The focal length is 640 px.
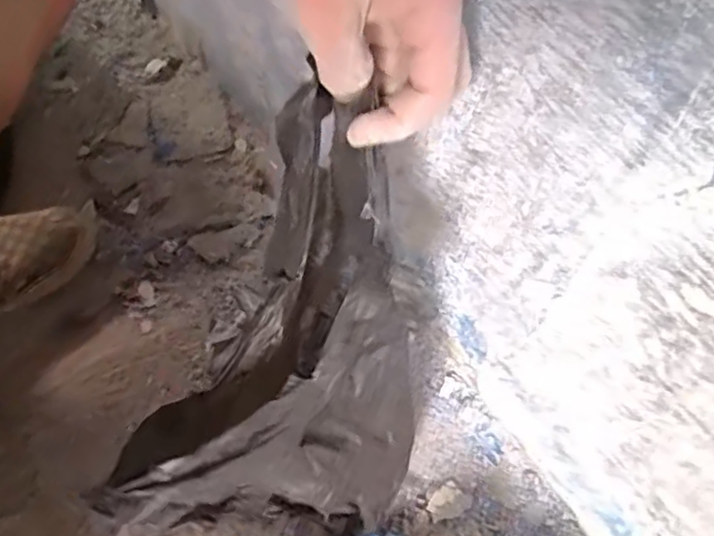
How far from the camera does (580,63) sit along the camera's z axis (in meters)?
0.267

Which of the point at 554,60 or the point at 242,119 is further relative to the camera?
the point at 242,119

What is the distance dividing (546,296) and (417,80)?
0.158 meters

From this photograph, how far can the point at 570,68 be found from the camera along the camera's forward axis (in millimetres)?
273

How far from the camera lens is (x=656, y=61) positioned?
23.9 centimetres

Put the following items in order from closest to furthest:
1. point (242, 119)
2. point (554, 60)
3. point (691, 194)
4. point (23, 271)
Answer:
point (691, 194) < point (554, 60) < point (23, 271) < point (242, 119)

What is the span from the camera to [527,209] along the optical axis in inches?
13.51

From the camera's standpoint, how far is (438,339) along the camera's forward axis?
51.4cm

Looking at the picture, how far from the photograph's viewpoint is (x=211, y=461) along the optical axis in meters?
0.276

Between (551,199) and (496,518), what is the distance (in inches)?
10.08

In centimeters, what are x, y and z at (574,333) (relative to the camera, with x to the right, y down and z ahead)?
(11.8, 3.6, 35.7)

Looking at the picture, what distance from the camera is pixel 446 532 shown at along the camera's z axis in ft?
1.500

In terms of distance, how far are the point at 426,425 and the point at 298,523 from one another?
0.400 feet

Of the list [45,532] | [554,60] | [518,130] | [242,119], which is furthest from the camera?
[242,119]

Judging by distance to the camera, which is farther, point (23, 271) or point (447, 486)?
point (23, 271)

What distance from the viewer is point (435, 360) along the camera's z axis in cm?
52.2

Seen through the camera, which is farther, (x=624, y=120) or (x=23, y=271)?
(x=23, y=271)

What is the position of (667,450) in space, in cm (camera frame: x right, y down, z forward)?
(15.8, 9.3, 33.8)

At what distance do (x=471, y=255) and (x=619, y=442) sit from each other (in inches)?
5.37

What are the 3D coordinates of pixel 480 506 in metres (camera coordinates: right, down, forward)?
(0.089, 0.173, 0.469)

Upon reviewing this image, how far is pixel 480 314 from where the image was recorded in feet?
1.445

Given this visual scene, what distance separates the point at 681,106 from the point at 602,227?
7.4 centimetres

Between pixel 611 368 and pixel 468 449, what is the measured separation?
176mm
